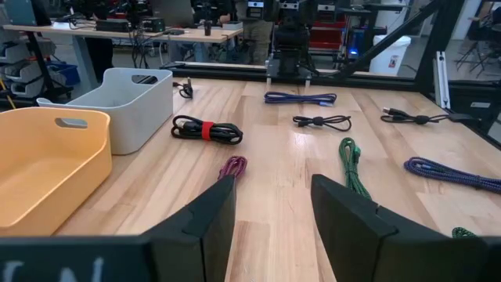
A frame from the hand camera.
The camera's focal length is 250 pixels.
- Are my fingertips within 900 millimetres of the yellow plastic bin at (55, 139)? Write 1 for yes and 0 for no.
= 1
